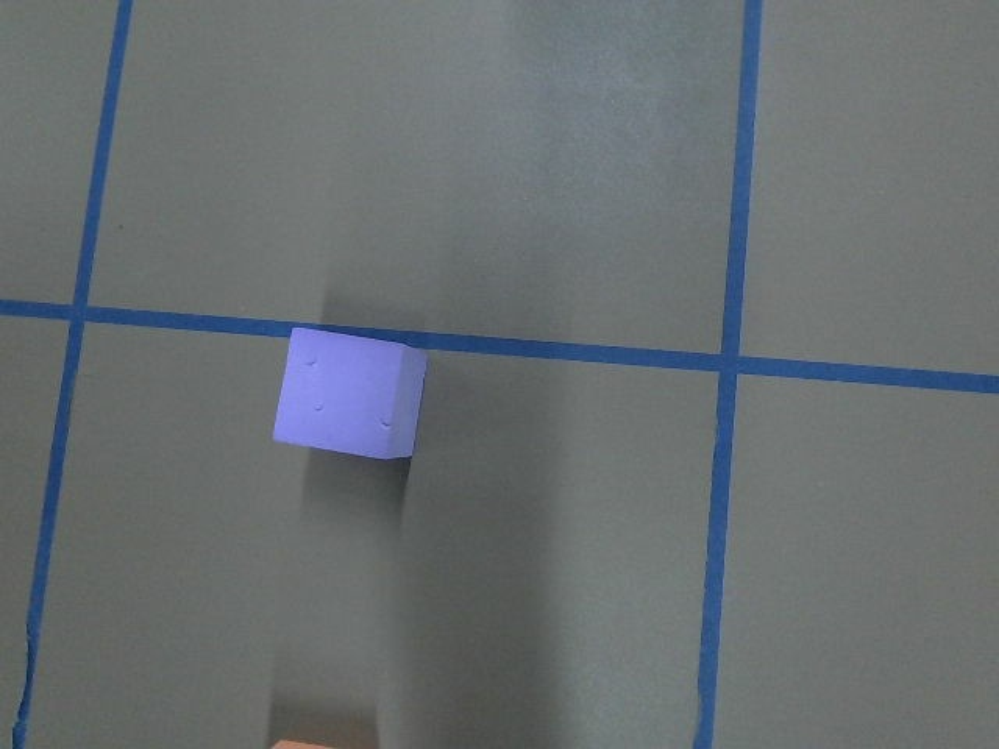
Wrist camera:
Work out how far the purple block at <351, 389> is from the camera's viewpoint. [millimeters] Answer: 372
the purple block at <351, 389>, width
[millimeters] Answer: 76
